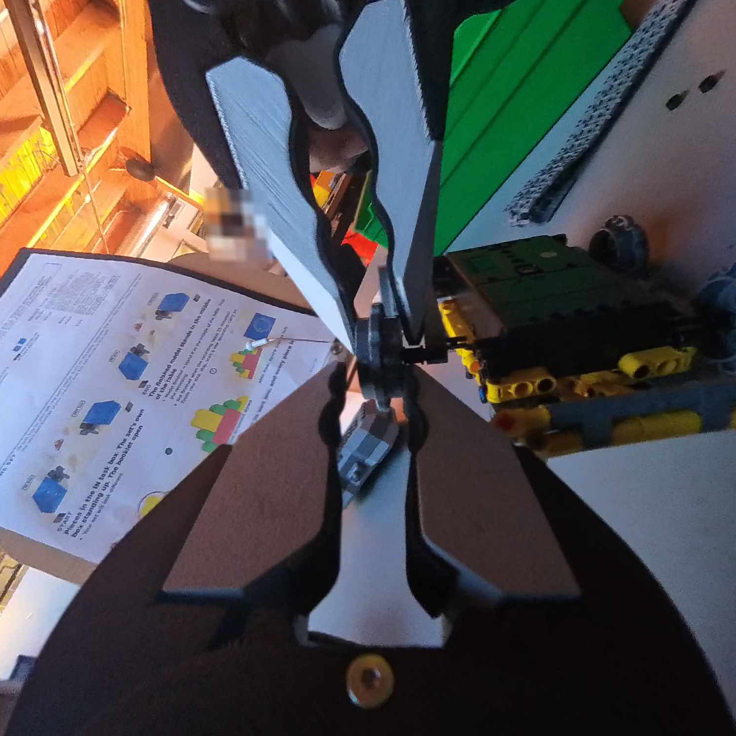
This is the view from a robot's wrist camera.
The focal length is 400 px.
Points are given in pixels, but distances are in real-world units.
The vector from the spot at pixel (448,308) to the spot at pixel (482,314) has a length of 1.3 inches.
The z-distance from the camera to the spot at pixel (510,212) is 13.1 inches.
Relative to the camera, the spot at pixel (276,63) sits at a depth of 6.0 inches.
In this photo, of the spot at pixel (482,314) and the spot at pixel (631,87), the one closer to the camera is the spot at pixel (482,314).
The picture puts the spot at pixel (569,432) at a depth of 4.4 inches.
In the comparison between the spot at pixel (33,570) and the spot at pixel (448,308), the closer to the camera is the spot at pixel (448,308).
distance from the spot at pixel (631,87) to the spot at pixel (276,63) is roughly 11.5 inches
